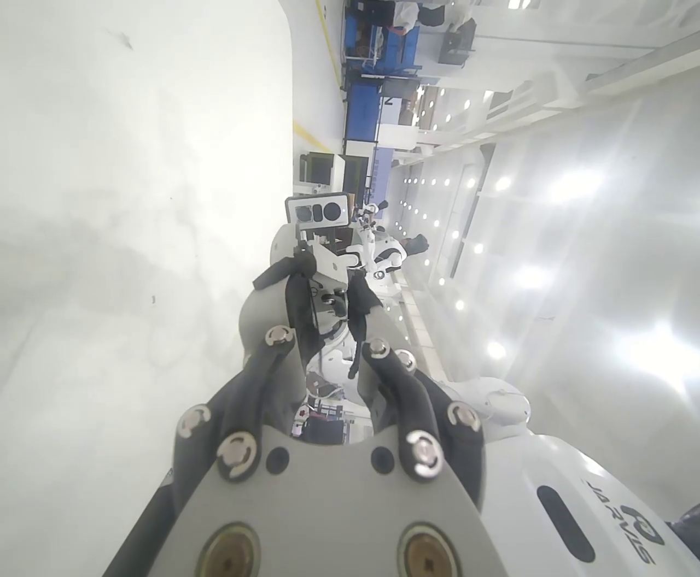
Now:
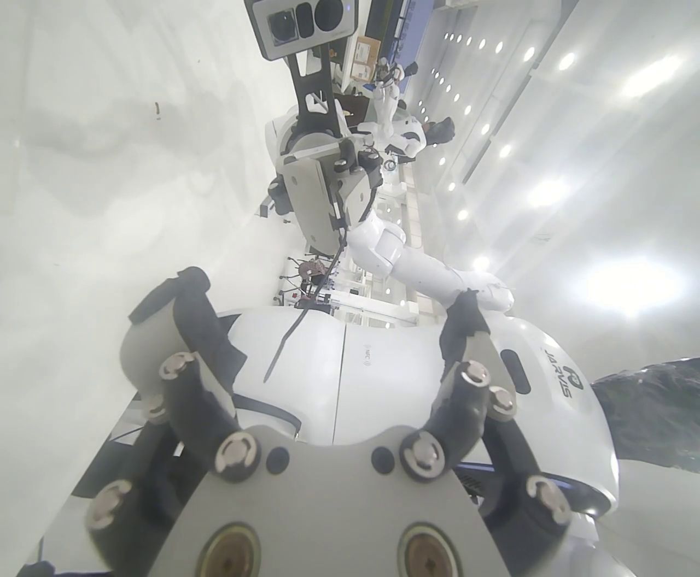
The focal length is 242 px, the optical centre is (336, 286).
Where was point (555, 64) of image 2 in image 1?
[494, 186]
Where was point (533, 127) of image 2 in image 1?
[495, 228]
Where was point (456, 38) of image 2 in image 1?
[413, 181]
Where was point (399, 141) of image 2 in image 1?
[383, 256]
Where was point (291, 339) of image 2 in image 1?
hidden
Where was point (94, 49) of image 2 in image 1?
[106, 280]
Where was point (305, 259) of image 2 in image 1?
[311, 369]
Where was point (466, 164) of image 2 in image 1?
[448, 262]
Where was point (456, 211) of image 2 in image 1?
[453, 302]
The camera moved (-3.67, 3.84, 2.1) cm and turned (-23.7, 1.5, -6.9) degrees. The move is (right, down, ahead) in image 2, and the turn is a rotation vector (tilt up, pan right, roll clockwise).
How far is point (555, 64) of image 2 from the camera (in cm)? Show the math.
Match in image 1: (494, 186)
Lens distortion: small
Corrected for the turn = (494, 186) rotated by (23.7, -1.5, 6.9) degrees = (552, 68)
Shift in y = 68 - 64 = 4 px, too small to triangulate
Estimated depth ≈ 377.5 cm
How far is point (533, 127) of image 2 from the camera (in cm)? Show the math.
Match in image 1: (495, 228)
Lens distortion: small
Corrected for the turn = (495, 228) rotated by (23.7, -1.5, 6.9) degrees = (529, 131)
Shift in x = 529 - 533 = -4 px, too small to triangulate
Estimated depth ≈ 401.9 cm
